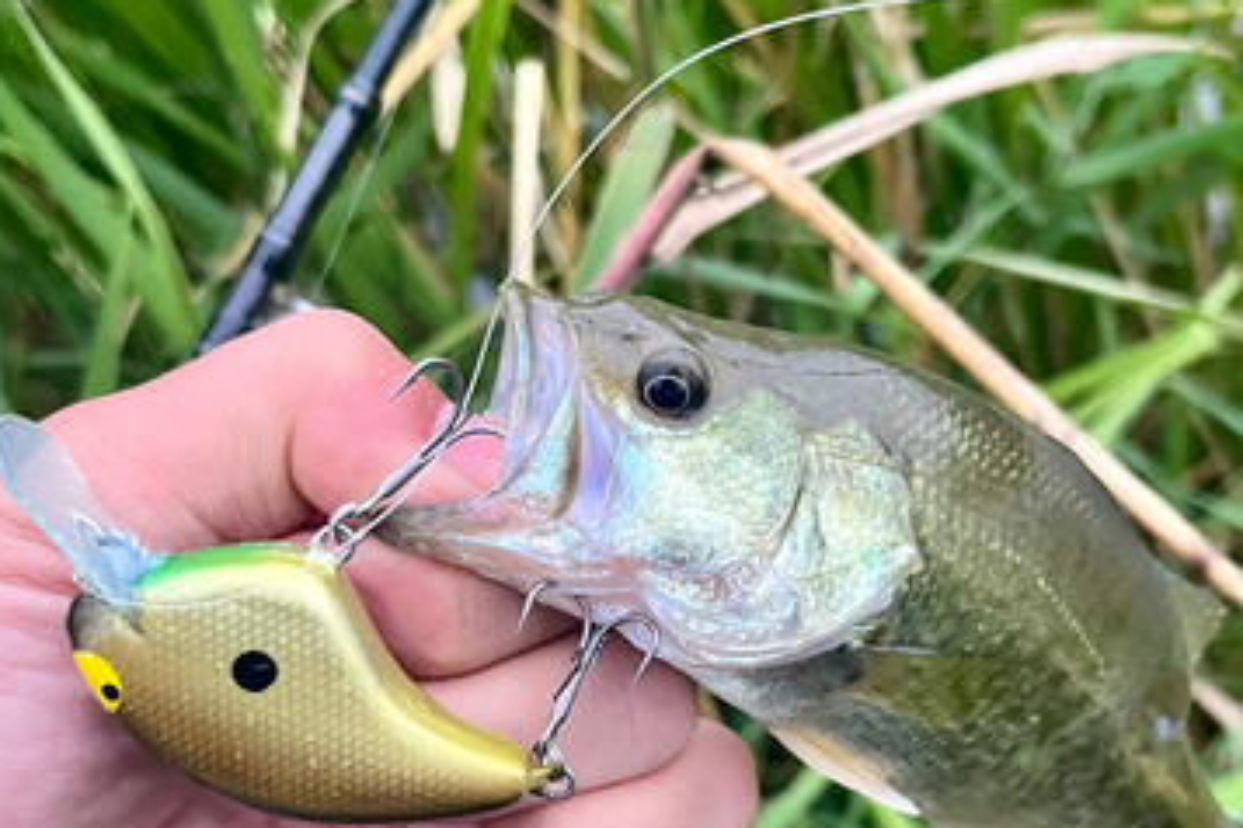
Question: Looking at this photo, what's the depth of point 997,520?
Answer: Roughly 7.4 inches.

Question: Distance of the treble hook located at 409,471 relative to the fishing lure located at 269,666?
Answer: Roughly 1.0 inches.

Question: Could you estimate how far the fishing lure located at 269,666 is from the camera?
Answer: Roughly 5.9 inches.

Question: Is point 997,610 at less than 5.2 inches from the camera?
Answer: No.

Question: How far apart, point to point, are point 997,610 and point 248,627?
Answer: Roughly 3.8 inches.

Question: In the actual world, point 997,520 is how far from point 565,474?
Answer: Roughly 2.4 inches.

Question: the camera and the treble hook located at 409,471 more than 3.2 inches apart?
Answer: Yes.

